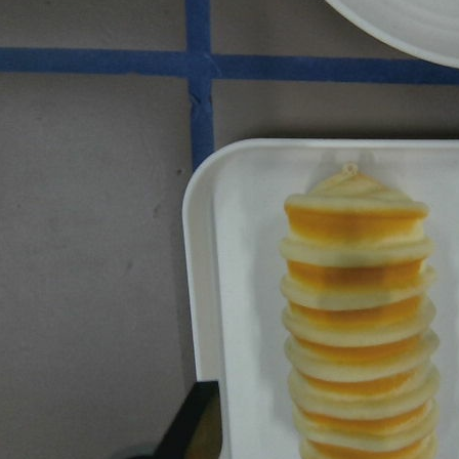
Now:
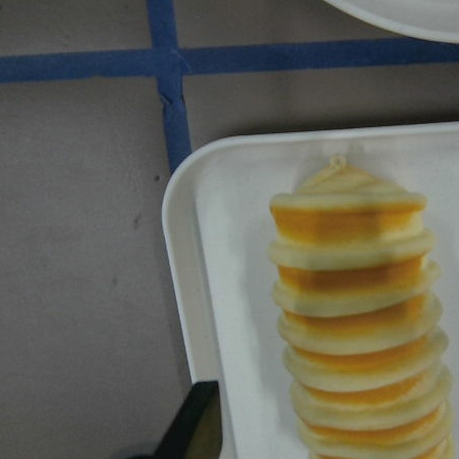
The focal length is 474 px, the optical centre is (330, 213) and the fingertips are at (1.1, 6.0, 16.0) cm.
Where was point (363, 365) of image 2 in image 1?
[361, 358]
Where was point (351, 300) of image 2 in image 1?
[355, 296]
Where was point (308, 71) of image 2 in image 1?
[329, 83]
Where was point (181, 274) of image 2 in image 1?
[195, 263]
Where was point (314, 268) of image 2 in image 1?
[322, 265]
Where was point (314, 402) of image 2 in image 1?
[310, 390]
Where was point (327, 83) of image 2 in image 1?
[345, 96]
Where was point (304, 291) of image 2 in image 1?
[311, 285]
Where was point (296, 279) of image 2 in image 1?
[304, 273]
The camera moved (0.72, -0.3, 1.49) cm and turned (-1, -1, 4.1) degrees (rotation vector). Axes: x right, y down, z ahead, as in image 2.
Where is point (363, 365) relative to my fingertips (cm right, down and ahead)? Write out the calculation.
Match in image 1: (361, 358)
Lens distortion: small
Without the rotation = (361, 358) rotated by (1, 1, -4.1) degrees = (379, 346)
Parallax in y = 346 − 365 = -19 px
Pixels from centre = 346 − 213 = 133 px
Depth = (focal length × move down − pixels from centre × move ahead) / parallax = (474 × (-0.3) − 133 × 1.49) / (-19) = (-142.2 − 198.17) / (-19) = -340.37 / (-19) = 17.9 cm
Right of the camera = (x − centre x) × depth / focal length = (363 − 330) × 17.9 / 474 = 1.2 cm
Down from the camera = (y − centre y) × depth / focal length = (365 − 213) × 17.9 / 474 = 5.7 cm
From the fingertips = (right, down, depth) − fingertips = (1.2, 5.7, 17.9) − (1.1, 6.0, 16.0) = (0.1, -0.3, 1.9) cm
Between the fingers? no
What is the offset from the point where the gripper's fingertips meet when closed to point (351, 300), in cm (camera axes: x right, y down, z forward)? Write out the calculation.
Match in image 1: (355, 296)
Lens distortion: small
Without the rotation = (355, 296) rotated by (1, 1, -4.1) degrees = (369, 285)
Parallax in x = 369 − 351 = 18 px
Pixels from centre = 369 − 330 = 39 px
Depth = (focal length × move right − pixels from centre × move ahead) / parallax = (474 × 0.72 − 39 × 1.49) / 18 = (341.28 − 58.11) / 18 = 283.17 / 18 = 15.7 cm
Right of the camera = (x − centre x) × depth / focal length = (351 − 330) × 15.7 / 474 = 0.7 cm
Down from the camera = (y − centre y) × depth / focal length = (300 − 213) × 15.7 / 474 = 2.9 cm
From the fingertips = (right, down, depth) − fingertips = (0.7, 2.9, 15.7) − (1.1, 6.0, 16.0) = (-0.4, -3.1, -0.3) cm
Between the fingers? no
